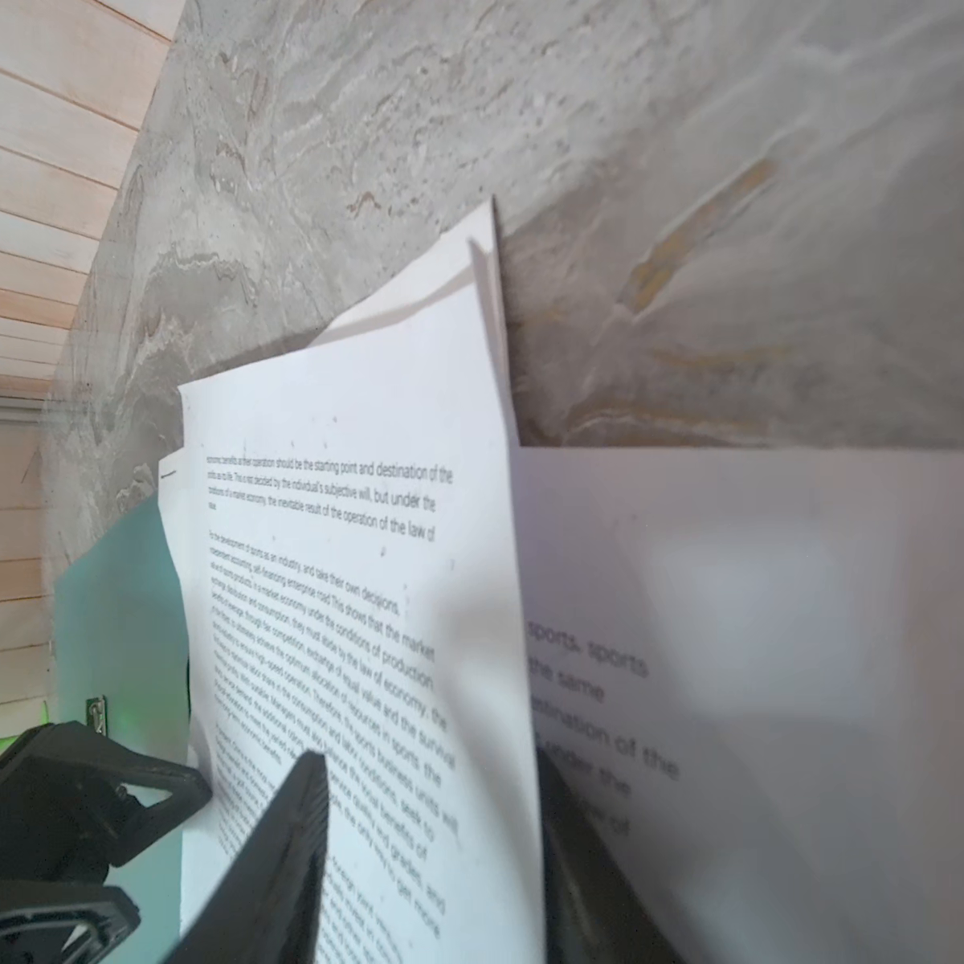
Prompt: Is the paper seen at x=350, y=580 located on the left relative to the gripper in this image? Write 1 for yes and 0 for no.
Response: 1

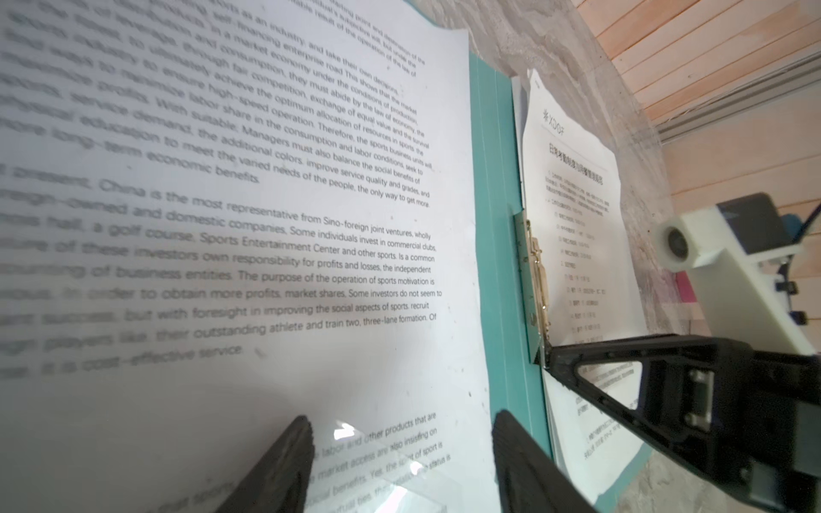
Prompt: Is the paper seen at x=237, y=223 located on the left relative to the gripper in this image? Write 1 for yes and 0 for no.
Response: 1

